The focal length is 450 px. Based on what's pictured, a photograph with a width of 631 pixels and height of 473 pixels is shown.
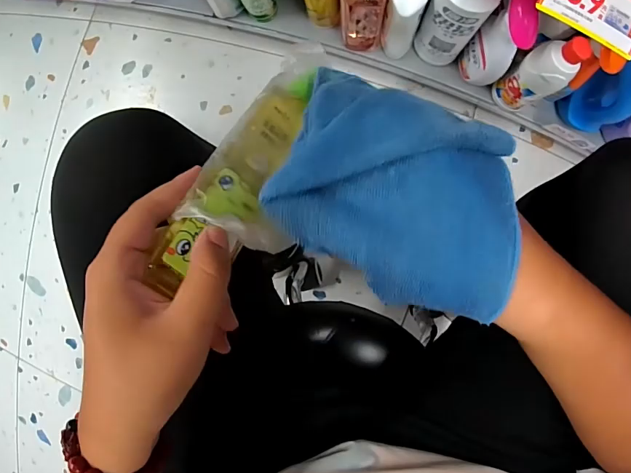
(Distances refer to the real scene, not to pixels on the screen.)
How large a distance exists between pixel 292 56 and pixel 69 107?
26.60 inches

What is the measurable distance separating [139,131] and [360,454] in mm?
313

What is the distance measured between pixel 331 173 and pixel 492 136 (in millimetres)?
82

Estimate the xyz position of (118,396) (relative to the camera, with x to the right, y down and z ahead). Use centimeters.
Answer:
(-9.8, 7.9, 19.8)

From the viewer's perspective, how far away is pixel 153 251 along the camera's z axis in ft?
0.777

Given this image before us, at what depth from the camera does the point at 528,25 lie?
42.2cm

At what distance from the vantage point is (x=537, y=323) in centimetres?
20.2

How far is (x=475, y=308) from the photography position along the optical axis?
19.7 centimetres

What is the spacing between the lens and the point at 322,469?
32.3 cm

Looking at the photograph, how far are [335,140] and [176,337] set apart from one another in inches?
4.66

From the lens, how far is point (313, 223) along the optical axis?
0.207 meters

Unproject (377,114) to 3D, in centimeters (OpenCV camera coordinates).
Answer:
(2.7, -5.4, 19.1)

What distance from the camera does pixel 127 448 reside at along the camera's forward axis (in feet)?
0.661

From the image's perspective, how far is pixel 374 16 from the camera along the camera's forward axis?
20.98 inches

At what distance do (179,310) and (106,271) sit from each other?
0.046 m

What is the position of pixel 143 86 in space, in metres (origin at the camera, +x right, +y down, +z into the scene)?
(-0.326, -0.290, 0.778)

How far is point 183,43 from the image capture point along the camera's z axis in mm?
773
